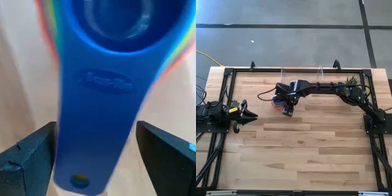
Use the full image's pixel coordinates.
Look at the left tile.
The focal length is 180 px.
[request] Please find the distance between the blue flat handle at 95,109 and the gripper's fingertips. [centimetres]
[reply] 3.1
